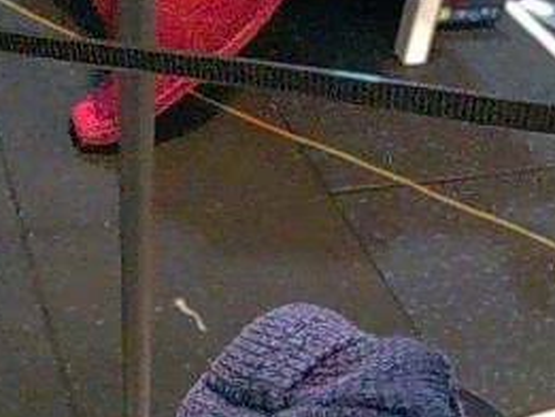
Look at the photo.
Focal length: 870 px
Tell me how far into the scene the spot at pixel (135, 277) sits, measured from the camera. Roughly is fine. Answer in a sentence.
The spot at pixel (135, 277) has a depth from the camera of 0.59 metres.
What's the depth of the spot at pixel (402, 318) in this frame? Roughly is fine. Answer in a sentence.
The camera sees the spot at pixel (402, 318) at a depth of 1.19 metres.
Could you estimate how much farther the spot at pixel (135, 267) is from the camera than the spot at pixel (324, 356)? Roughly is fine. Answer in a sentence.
Depth-wise, the spot at pixel (135, 267) exceeds the spot at pixel (324, 356) by 0.48 metres.
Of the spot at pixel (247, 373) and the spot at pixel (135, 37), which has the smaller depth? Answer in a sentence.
Checking the spot at pixel (247, 373) against the spot at pixel (135, 37), the one with less depth is the spot at pixel (247, 373).
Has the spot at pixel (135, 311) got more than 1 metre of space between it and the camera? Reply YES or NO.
NO
